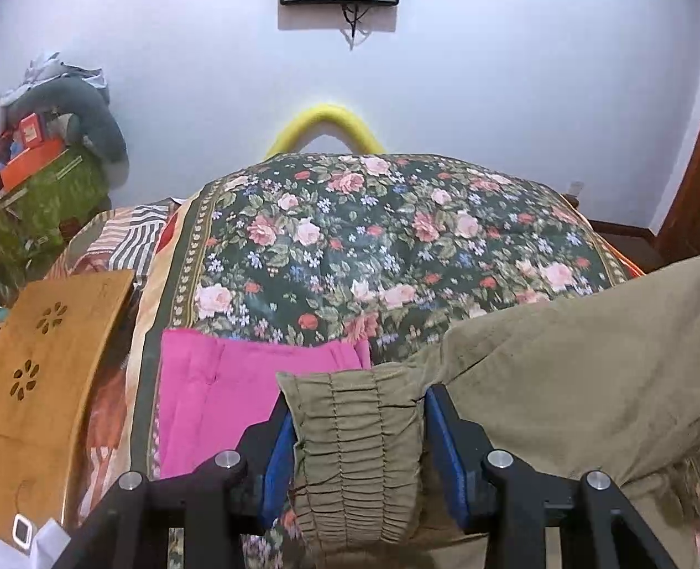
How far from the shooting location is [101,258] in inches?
23.35

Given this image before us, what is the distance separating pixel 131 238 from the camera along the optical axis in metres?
0.665

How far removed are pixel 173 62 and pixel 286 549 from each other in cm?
144.0

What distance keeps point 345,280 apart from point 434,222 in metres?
0.183

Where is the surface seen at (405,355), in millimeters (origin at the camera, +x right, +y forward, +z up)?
(56, 339, -72)

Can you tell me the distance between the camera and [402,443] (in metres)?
0.092

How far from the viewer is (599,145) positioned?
1.280 meters

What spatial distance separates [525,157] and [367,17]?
92.8 cm

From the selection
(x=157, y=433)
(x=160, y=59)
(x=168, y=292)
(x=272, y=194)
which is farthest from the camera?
(x=160, y=59)

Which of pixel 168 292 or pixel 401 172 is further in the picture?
pixel 401 172

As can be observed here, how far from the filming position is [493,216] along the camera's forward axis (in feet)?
1.713

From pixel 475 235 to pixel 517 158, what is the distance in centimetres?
112.0

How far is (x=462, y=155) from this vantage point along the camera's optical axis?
134.3cm

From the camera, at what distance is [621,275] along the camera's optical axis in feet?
1.387

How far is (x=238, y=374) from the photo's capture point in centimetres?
35.3

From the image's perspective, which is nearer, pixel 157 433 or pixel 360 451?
pixel 360 451

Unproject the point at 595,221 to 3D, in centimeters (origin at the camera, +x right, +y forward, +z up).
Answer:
(145.1, 161.5, 40.7)

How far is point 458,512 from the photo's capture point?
5.4 cm

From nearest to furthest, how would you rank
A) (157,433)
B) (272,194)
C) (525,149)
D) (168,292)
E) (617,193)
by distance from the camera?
(157,433) → (168,292) → (272,194) → (525,149) → (617,193)

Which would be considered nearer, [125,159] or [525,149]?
[125,159]

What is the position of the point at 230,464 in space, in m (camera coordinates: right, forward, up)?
(-0.028, 0.067, -0.041)

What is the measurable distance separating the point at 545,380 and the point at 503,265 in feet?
1.333

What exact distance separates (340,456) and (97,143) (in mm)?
1510
